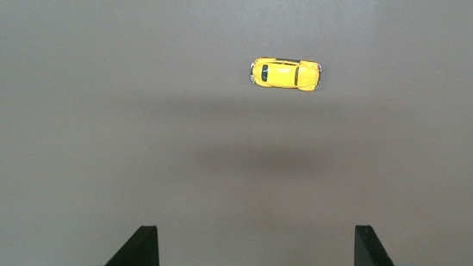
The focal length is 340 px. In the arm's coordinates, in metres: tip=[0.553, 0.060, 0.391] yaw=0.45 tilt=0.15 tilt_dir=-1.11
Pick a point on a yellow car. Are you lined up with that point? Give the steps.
Yellow car: pixel (270, 72)
Going straight down, the gripper lands at: (271, 87)
Offset right in the picture ≈ 0.000 m
Offset up in the picture ≈ 0.029 m
Picture right, in the arm's axes = (cos(yaw), sin(yaw)) = (cos(0.45), sin(0.45)) = (0.900, 0.435)
Picture up, in the arm's axes = (-sin(yaw), cos(yaw)) = (-0.435, 0.900)
Move = offset right × picture right + offset up × picture up = 0.000 × (0.900, 0.435) + 0.029 × (-0.435, 0.900) = (-0.013, 0.026) m
Target = tip + move = (0.553, 0.060) + (-0.013, 0.026) = (0.540, 0.086) m
Distance to move = √((-0.013)² + 0.026²) = 0.029 m
Lined up (within 0.02 m)? 0.029 ≥ 0.02, so no
